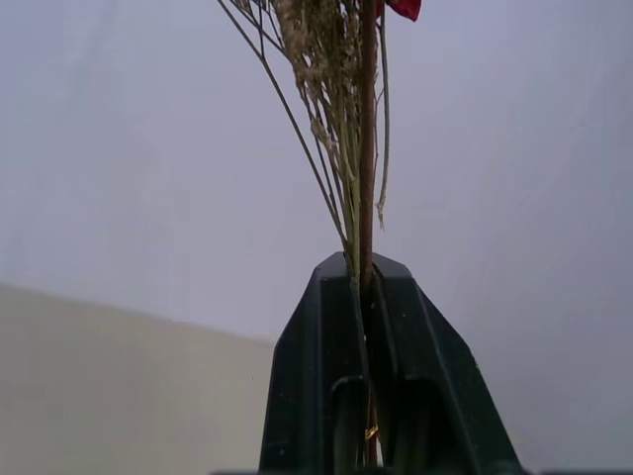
the spot at (379, 302) depth	7.3cm
nearest to cam (the spot at (346, 44)|the spot at (63, 126))	The spot at (346, 44)
the stems located at (367, 179) to the spot at (471, 375) dist	3.9cm
the stems located at (367, 179) camera depth	7.6cm
the spot at (471, 375) depth	6.3cm
farther object (the spot at (445, 341) | the spot at (112, 39))	The spot at (112, 39)
the spot at (352, 172) observed depth	7.7cm
